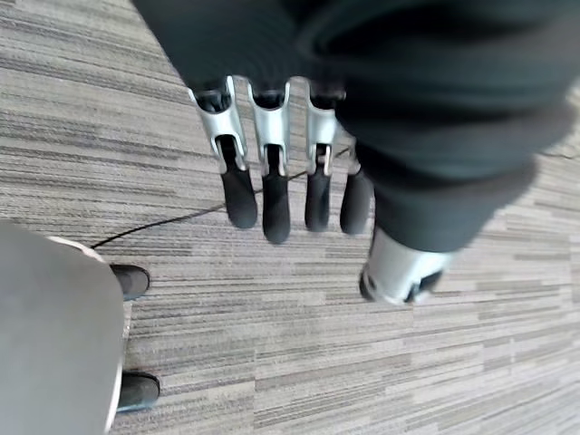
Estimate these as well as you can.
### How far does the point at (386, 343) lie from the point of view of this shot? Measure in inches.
30.1 inches

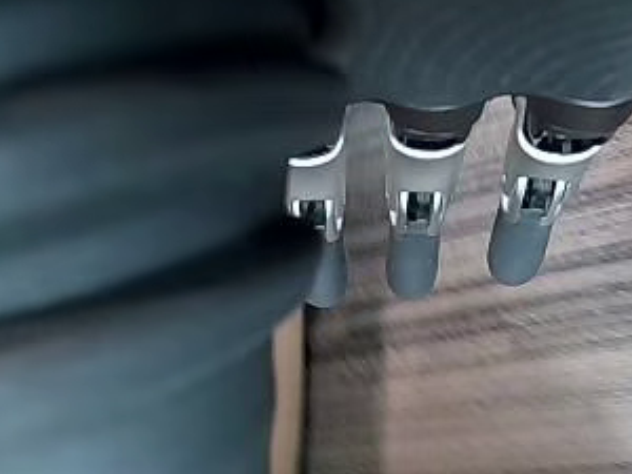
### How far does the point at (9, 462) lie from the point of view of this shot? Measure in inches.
2.4 inches

